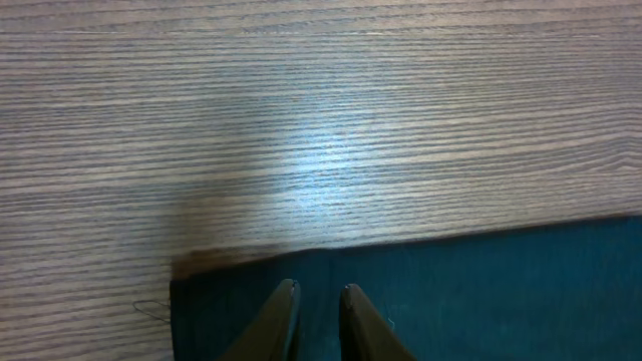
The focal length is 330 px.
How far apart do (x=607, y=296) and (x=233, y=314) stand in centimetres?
24.6

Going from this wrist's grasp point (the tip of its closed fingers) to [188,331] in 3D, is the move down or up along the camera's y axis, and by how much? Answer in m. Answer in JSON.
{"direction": "down", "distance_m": 0.046}

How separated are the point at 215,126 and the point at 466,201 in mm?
157

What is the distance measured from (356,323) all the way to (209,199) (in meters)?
0.130

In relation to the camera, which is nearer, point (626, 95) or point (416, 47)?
point (416, 47)

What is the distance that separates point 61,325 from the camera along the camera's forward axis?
0.536 ft

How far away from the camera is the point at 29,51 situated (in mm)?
162

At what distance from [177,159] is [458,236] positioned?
0.561 feet

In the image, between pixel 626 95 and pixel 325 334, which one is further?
pixel 626 95

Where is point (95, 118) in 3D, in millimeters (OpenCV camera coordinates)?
(-117, -32, 167)

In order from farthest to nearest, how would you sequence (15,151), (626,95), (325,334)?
(626,95)
(15,151)
(325,334)

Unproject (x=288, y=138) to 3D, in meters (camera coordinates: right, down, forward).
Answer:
(-0.019, -0.024, 0.184)

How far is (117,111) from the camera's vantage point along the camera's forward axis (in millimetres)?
169

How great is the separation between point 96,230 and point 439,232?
0.628ft

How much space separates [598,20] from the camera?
0.221 metres

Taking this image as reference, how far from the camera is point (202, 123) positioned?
176mm

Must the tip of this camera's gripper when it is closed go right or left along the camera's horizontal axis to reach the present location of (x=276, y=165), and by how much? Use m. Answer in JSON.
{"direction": "left", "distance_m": 0.025}

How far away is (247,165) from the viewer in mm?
180

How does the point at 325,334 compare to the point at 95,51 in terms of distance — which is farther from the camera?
the point at 95,51

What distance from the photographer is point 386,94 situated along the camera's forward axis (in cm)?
19.4

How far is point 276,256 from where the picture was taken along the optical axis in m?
0.182

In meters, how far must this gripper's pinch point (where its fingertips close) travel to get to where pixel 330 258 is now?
0.093

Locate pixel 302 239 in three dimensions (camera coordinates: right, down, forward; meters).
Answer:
(-0.011, 0.033, 0.185)

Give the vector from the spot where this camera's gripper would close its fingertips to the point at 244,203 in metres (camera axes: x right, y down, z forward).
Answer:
(-0.042, -0.022, 0.084)

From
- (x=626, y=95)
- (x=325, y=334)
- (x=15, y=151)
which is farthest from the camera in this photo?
(x=626, y=95)

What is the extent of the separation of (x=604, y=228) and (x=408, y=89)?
6.54 inches

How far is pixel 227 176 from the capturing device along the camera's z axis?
17.8cm
